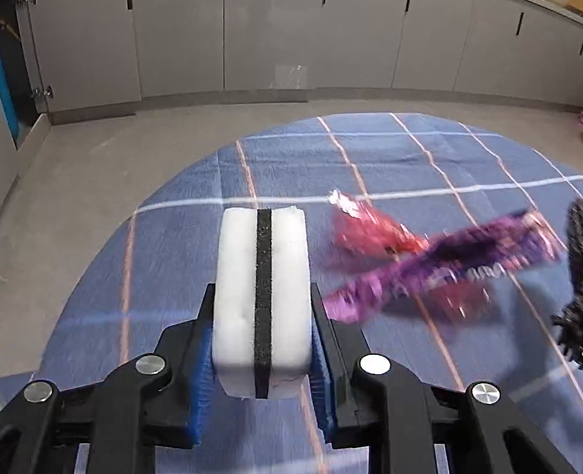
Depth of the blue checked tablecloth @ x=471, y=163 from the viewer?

35.1 centimeters

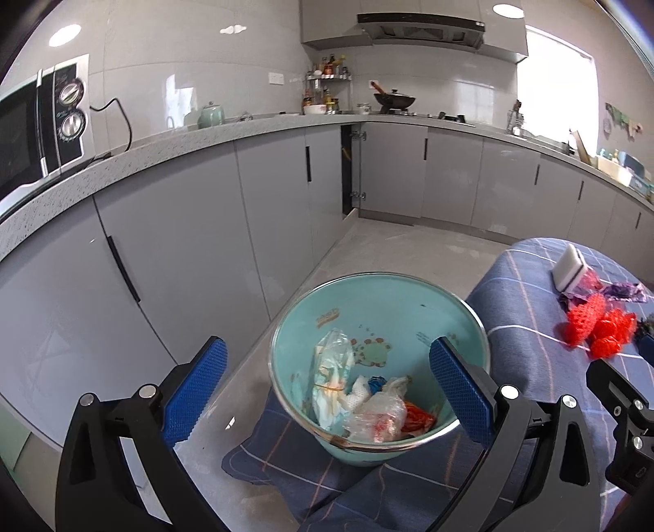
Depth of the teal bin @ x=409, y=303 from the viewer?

32.1 centimeters

